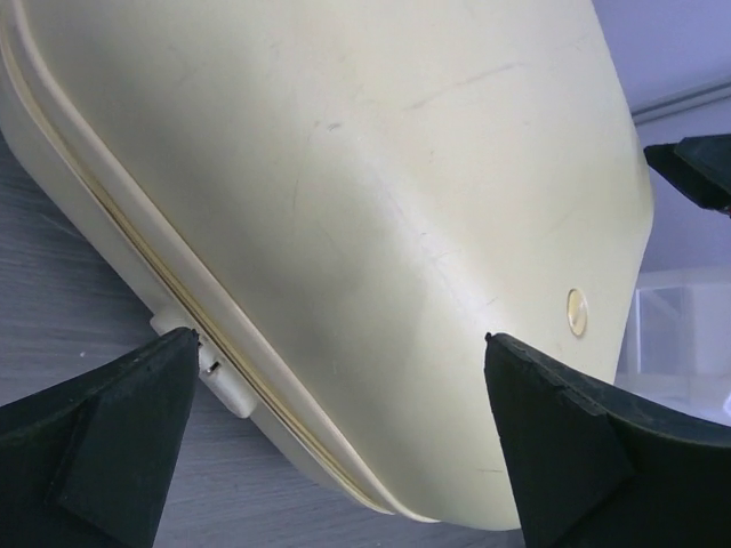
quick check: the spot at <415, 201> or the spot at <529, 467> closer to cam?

the spot at <529, 467>

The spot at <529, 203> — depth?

approximately 24.0 cm

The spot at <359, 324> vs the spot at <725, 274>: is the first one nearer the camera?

yes

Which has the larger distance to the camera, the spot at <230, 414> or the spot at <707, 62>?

the spot at <707, 62>

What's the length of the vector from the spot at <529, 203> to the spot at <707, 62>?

approximately 78.0 cm

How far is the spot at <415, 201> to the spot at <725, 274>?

approximately 57.3 cm

